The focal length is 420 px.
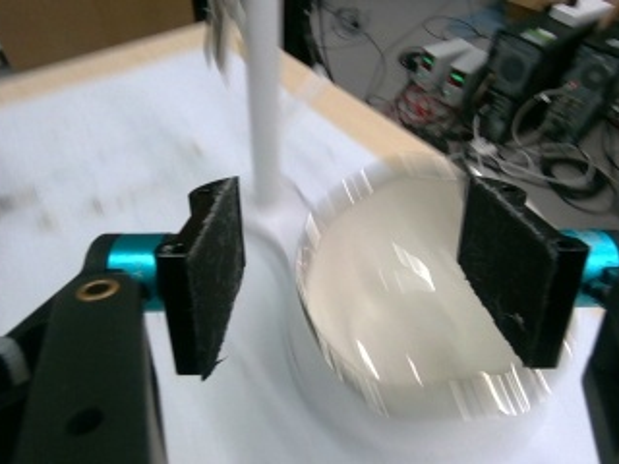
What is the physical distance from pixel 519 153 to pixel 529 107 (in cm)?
15.9

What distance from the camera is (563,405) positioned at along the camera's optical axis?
247mm

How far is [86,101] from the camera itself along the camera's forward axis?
16.99 inches

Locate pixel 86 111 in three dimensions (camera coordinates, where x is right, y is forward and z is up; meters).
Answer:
(-0.223, 0.422, 0.121)

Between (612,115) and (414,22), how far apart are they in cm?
106.9

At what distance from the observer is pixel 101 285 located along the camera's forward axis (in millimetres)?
72

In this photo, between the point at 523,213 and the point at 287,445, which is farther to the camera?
the point at 287,445

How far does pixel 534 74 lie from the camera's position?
1284mm

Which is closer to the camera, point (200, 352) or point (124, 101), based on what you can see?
point (200, 352)

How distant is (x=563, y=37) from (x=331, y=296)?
1.431 m

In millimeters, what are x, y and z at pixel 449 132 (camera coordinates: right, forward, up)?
(502, 1492, 357)

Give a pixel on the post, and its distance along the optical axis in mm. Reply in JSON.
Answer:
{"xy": [262, 107], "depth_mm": 261}

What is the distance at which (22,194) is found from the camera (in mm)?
344

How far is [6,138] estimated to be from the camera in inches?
15.28

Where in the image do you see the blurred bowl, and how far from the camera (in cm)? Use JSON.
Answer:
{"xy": [403, 298], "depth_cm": 24.6}

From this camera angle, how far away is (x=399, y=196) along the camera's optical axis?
234mm

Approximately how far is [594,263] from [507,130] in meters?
1.545

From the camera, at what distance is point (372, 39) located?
202.7 cm

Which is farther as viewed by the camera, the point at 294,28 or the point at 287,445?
the point at 294,28
